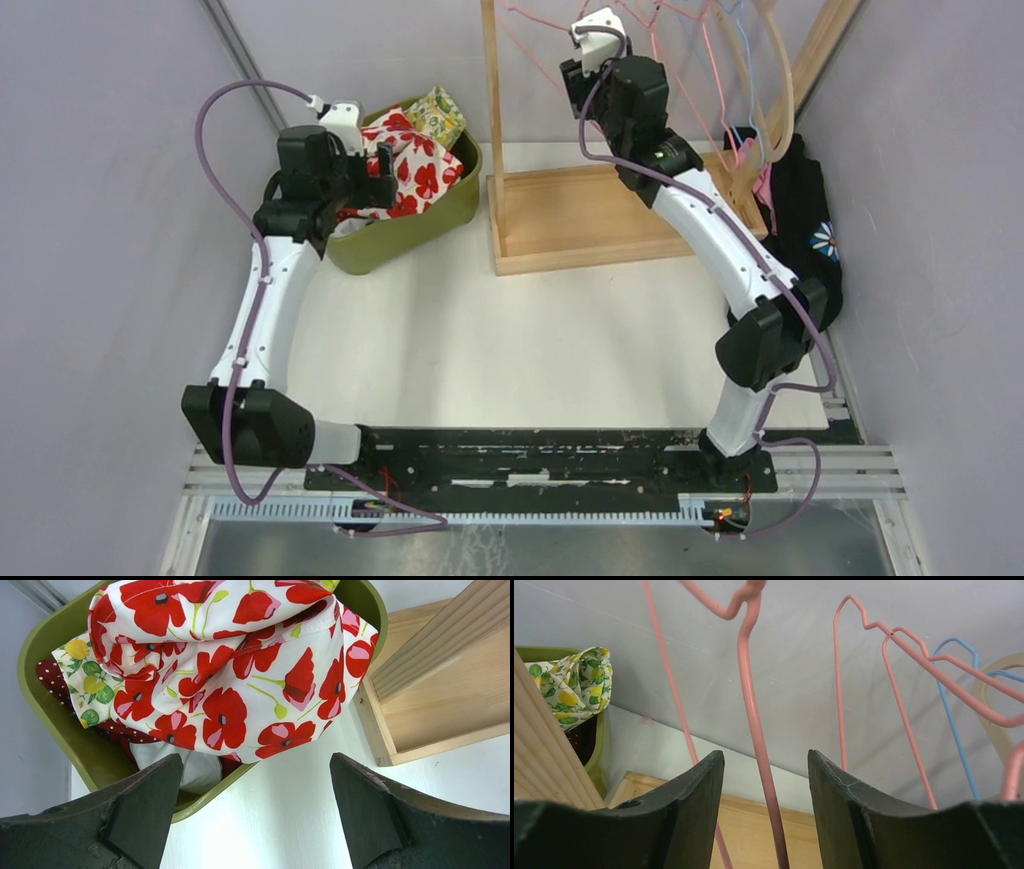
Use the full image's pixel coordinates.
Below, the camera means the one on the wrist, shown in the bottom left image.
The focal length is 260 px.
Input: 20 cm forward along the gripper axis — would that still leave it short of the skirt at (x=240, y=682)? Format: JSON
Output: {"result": false}
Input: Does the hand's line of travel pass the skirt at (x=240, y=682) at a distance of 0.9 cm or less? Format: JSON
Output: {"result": false}
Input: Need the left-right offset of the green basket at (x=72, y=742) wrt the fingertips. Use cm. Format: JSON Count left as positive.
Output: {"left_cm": 19.3}
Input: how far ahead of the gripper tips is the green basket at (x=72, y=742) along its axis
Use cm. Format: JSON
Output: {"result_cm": 7.8}
